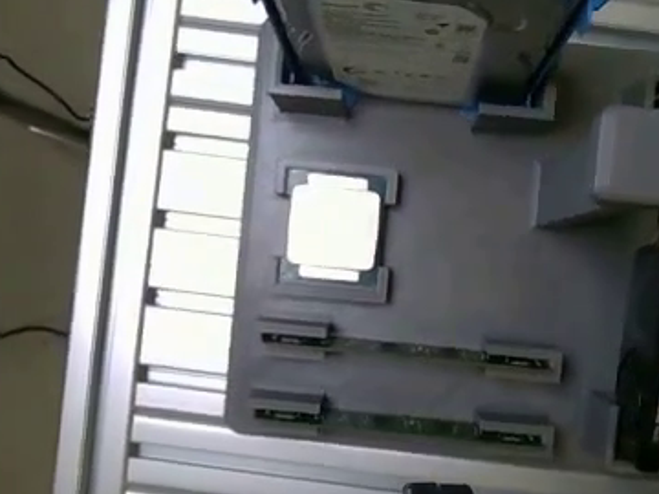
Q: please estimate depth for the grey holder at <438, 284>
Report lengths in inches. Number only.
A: 13.8
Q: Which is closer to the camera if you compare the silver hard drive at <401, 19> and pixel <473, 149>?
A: silver hard drive at <401, 19>
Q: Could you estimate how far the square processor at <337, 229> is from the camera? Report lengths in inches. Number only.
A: 13.5
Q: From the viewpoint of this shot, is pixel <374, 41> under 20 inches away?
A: Yes
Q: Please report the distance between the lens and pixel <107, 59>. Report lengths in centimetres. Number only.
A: 37.8
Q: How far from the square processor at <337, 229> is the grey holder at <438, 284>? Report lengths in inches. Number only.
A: 2.2
